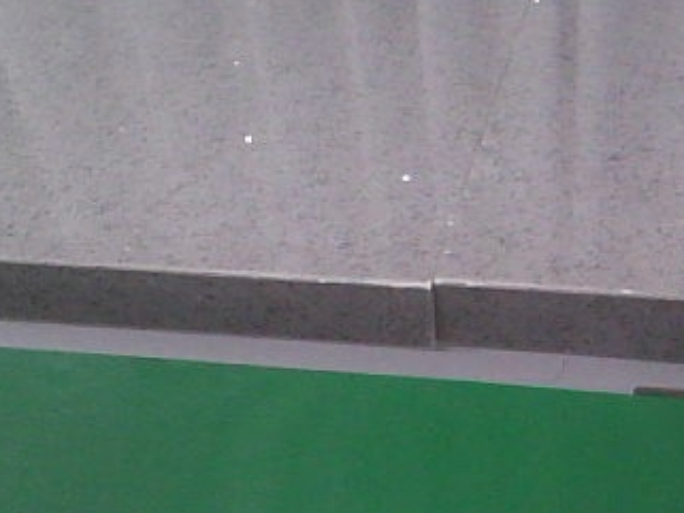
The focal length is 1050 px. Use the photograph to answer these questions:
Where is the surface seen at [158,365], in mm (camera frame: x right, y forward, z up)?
(-88, 520, -53)

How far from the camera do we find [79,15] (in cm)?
90.5

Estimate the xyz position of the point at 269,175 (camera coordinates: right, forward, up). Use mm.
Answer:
(-42, 634, 48)

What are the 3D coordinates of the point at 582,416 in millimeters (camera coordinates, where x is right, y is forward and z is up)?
(108, 459, -72)

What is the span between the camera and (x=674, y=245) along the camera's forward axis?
53.0 centimetres

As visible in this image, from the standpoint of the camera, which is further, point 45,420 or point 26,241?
point 26,241

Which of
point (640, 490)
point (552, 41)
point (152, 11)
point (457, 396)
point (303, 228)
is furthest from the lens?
point (152, 11)

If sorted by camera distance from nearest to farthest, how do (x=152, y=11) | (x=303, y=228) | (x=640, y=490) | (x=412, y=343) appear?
1. (x=640, y=490)
2. (x=412, y=343)
3. (x=303, y=228)
4. (x=152, y=11)

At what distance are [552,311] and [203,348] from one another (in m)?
0.19

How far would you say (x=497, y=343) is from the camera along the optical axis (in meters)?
0.53

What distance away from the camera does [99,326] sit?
1.913 feet

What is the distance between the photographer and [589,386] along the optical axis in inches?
20.97

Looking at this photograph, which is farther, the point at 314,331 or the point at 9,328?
the point at 9,328

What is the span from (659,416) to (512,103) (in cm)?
30.3

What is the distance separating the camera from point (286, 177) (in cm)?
63.0

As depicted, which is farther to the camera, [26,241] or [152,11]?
[152,11]

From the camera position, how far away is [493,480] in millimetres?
433

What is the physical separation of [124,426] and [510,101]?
1.160 ft

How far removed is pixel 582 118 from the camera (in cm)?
67.3

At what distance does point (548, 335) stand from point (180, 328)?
19.6 cm

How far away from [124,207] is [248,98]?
0.16 meters

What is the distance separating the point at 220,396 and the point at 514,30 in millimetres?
446

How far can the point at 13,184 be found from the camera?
648 mm
